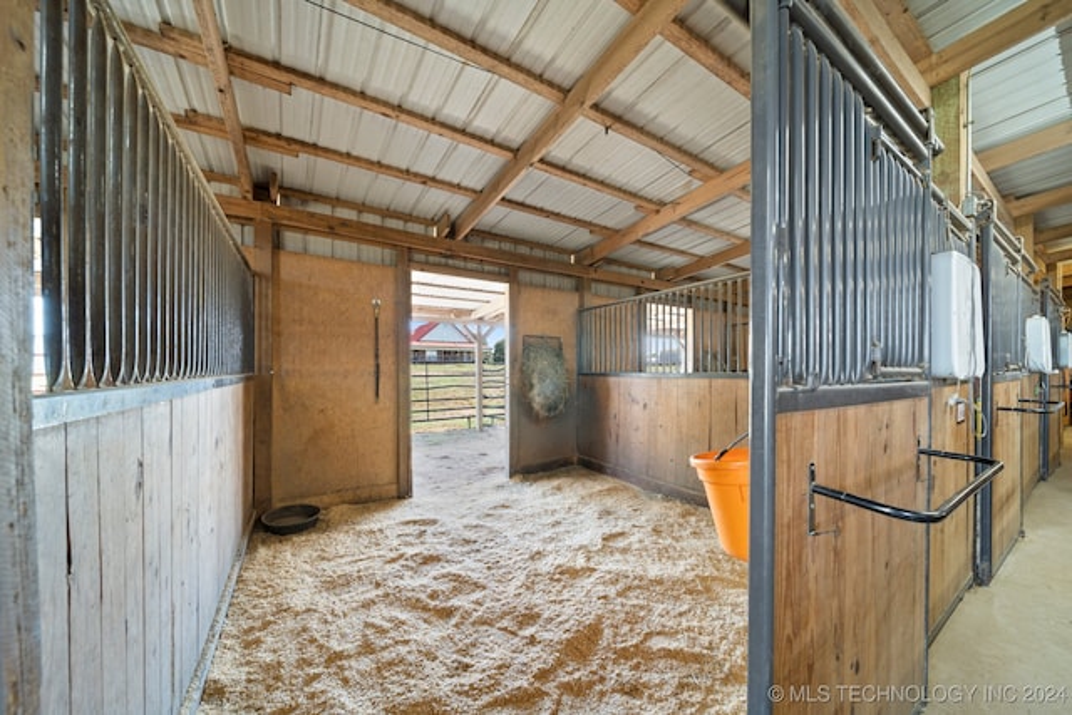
Between the hanging white object at 957,317 and the vertical metal bar at 989,411, who has larger size in reality? Answer in a sentence.
Answer: Size-wise, of the hanging white object at 957,317 and the vertical metal bar at 989,411, the bigger one is the vertical metal bar.
Give an estimate of the distance between the hanging white object at 957,317 and the vertical metal bar at 989,411. Answer in a sentence.
Answer: The vertical metal bar at 989,411 lies at a distance from the hanging white object at 957,317 of about 121cm.
Please work out how wide the wooden support post at 263,362 is. Answer in a sentence.
Answer: The width across the wooden support post at 263,362 works out to 16cm.
How wide must the gripper open to fit around the vertical metal bar at 989,411? Tell me briefly.
Answer: In reality, the vertical metal bar at 989,411 is 6cm wide.
